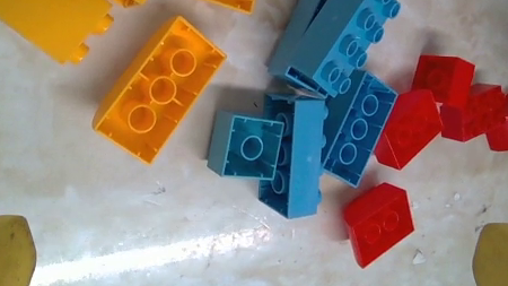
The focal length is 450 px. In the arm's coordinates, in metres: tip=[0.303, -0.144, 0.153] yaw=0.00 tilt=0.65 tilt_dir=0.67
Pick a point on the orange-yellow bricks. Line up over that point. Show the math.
Orange-yellow bricks: at (159, 87)
Where the gripper would land: (116, 140)
Offset right in the image ~ 0.021 m
Offset up in the image ~ 0.022 m
Image right, in the arm's axes = (cos(yaw), sin(yaw)) = (cos(0.00), sin(0.00)) = (1.000, 0.000)
Image up, in the arm's axes = (-sin(yaw), cos(yaw)) = (0.000, 1.000)
Move = offset right * image right + offset up * image up = 0.021 * (1.000, 0.000) + 0.022 * (0.000, 1.000) = (0.021, 0.022) m
Goal = tip + move = (0.303, -0.144) + (0.021, 0.022) = (0.324, -0.122) m
Length of the move = sqrt(0.021**2 + 0.022**2) = 0.030 m
Lined up already (within 0.02 m)? 0.030 >= 0.02, so no
